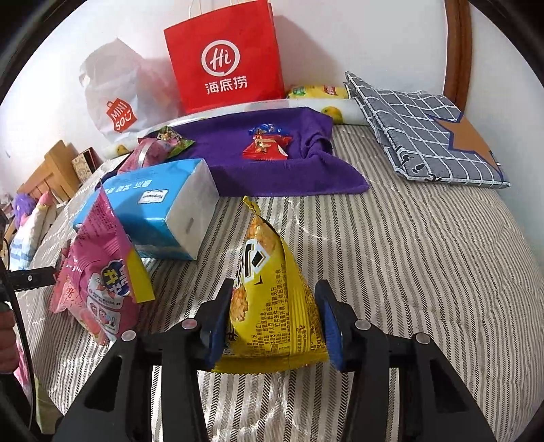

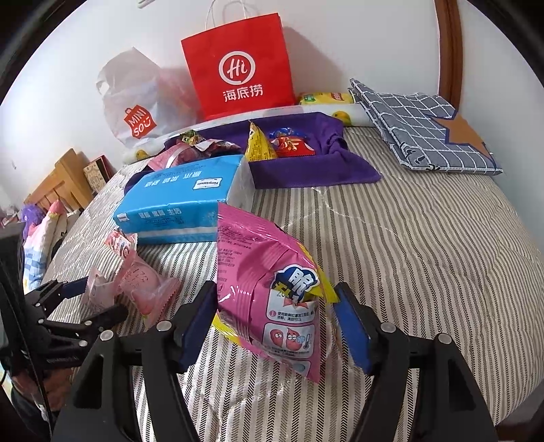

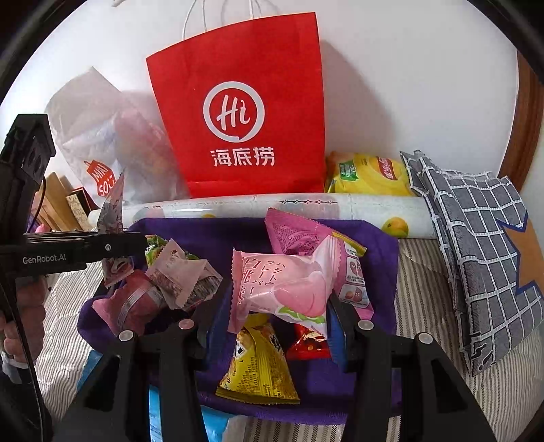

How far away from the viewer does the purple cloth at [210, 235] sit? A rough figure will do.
27 centimetres
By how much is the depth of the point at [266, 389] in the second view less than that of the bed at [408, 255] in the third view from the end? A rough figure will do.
4 centimetres
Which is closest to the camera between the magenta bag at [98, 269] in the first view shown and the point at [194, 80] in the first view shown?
the magenta bag at [98, 269] in the first view shown
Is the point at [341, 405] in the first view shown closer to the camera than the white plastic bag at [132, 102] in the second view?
yes
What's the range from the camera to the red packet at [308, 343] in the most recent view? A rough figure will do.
15 centimetres
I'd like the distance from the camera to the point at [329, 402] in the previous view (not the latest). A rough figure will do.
10 centimetres
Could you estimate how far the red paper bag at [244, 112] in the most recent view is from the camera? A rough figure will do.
22 centimetres
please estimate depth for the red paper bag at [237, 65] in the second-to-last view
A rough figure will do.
34 centimetres
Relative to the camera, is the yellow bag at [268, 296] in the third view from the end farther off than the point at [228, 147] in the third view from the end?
no
